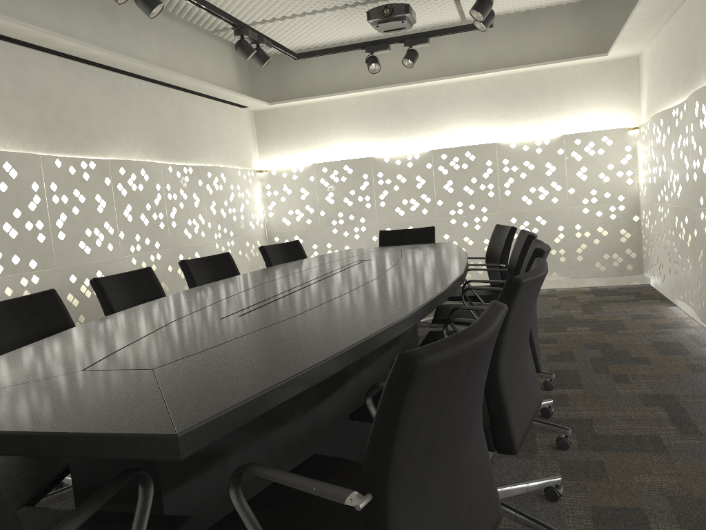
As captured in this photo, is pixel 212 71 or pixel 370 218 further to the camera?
pixel 370 218

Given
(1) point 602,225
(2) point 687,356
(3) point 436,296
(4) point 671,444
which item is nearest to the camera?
(3) point 436,296

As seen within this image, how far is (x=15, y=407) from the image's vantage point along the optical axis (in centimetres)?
111

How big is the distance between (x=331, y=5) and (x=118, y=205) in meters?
2.21

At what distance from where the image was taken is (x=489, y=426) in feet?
5.11

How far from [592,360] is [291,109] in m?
4.12

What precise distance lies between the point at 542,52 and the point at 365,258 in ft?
10.8

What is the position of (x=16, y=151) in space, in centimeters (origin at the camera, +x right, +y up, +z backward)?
(-186, 63, -338)

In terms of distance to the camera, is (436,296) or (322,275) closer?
(436,296)

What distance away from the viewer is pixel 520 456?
7.30ft

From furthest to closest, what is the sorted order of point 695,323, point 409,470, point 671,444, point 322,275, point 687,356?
point 695,323 > point 687,356 > point 322,275 > point 671,444 > point 409,470

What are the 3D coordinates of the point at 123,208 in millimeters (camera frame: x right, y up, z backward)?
(-1556, 386, -4150)

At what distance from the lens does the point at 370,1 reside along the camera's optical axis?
4731 millimetres

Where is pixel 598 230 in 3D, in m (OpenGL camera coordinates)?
(2.26, 0.32, -5.62)

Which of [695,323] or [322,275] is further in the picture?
[695,323]

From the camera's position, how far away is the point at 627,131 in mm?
5321

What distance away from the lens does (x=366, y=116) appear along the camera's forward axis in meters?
6.09

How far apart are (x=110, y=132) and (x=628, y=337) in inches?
143

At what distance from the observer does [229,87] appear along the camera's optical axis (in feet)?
19.4

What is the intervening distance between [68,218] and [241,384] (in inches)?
117

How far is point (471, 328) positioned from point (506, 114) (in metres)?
5.12

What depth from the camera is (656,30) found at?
446 centimetres

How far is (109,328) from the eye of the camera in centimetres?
188
